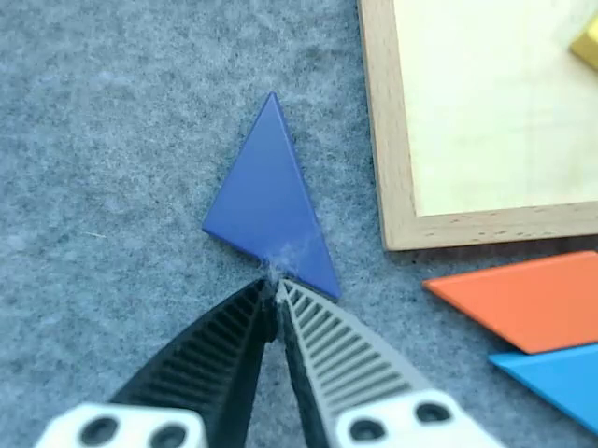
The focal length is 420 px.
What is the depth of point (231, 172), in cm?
12.4
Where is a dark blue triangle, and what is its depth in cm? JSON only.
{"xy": [265, 201], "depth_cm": 12.2}
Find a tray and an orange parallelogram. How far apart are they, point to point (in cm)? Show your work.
Tray: pixel (393, 188), depth ≈ 12.2 cm
Orange parallelogram: pixel (523, 300), depth ≈ 11.3 cm
Gap across the image ≈ 4.5 cm
Depth gap = 12.2 − 11.3 = 0.9 cm
Straight-line distance = √(gap across the image² + depth gap²) = √(4.5² + 0.9²) = 4.6 cm
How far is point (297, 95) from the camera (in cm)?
13.2
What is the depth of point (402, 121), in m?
0.124
